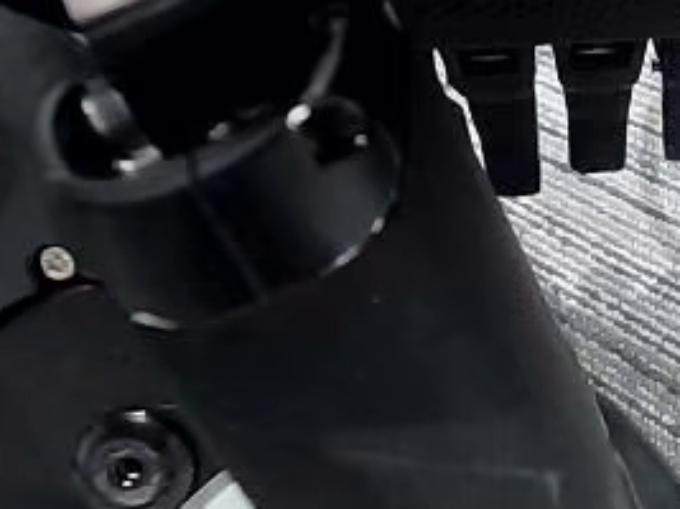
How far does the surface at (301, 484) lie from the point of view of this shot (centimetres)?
7.7 cm or so.
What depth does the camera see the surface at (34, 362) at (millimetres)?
About 109 mm.
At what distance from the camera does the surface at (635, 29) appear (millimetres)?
The surface at (635, 29) sits about 71 mm away.
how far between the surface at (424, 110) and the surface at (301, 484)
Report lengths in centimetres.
Approximately 3.7 cm.
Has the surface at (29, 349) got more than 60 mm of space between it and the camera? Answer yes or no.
Yes.
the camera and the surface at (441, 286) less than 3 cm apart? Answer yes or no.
No.
